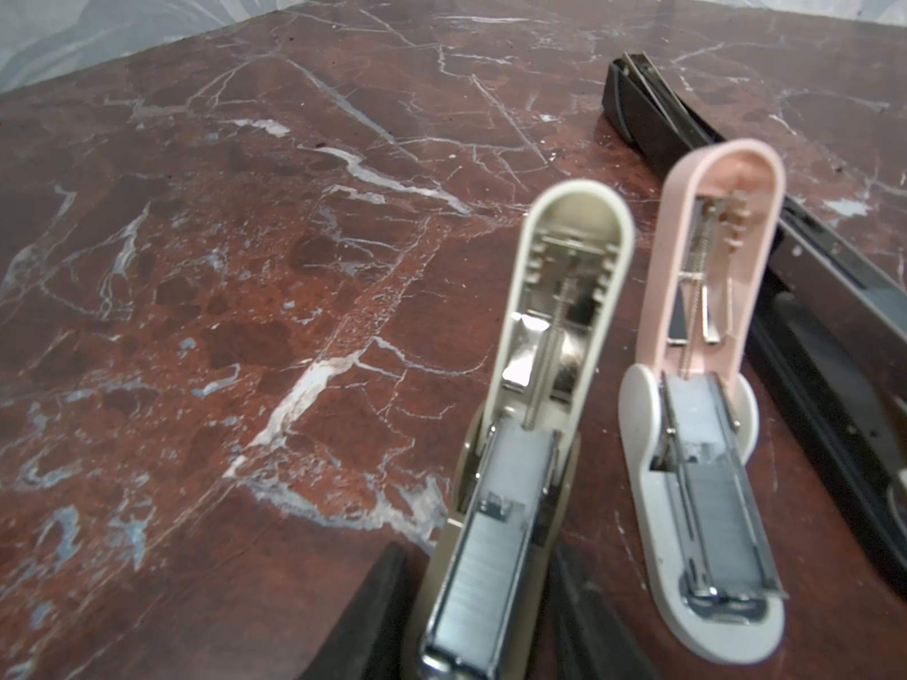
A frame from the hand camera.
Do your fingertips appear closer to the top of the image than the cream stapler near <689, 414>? no
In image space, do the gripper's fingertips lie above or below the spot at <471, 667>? above
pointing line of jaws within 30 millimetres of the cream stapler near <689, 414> no
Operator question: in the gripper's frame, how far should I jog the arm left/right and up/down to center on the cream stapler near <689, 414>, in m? 0.060 metres to the right and 0.024 metres up
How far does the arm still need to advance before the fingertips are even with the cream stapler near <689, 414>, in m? ~0.022 metres
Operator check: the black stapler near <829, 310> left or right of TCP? right
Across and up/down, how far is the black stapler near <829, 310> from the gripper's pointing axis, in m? 0.113 metres to the right and 0.042 metres up
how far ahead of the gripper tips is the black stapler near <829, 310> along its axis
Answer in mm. ~48 millimetres
